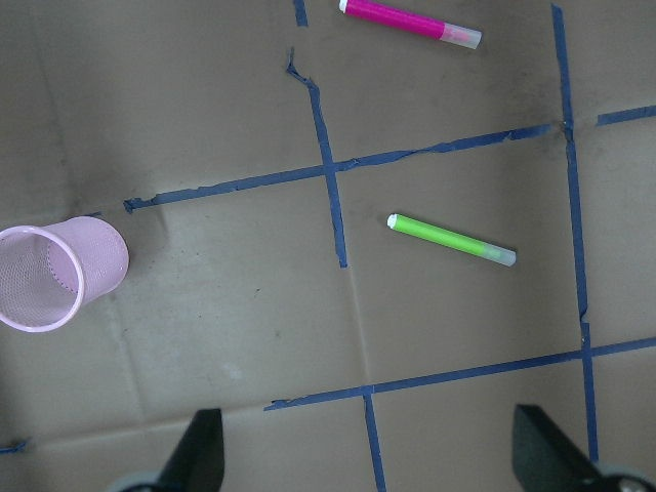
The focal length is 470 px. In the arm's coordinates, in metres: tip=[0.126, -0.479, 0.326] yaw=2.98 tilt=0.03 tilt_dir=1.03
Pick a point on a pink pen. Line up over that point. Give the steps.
Pink pen: pixel (449, 30)
Going straight down, the gripper lands at: (345, 265)
Error right in the image ~ 0.098 m
Error up in the image ~ 0.222 m
Image right, in the arm's axes = (cos(yaw), sin(yaw)) = (cos(2.98), sin(2.98)) = (-0.987, 0.161)
Image up, in the arm's axes = (-sin(yaw), cos(yaw)) = (-0.161, -0.987)
Move = error right * image right + error up * image up = 0.098 * (-0.987, 0.161) + 0.222 * (-0.161, -0.987) = (-0.132, -0.203) m
Target = tip + move = (0.126, -0.479) + (-0.132, -0.203) = (-0.006, -0.682) m
Distance to move = sqrt((-0.132)**2 + (-0.203)**2) = 0.242 m
Lined up before moving (within 0.02 m)? 0.242 >= 0.02, so no
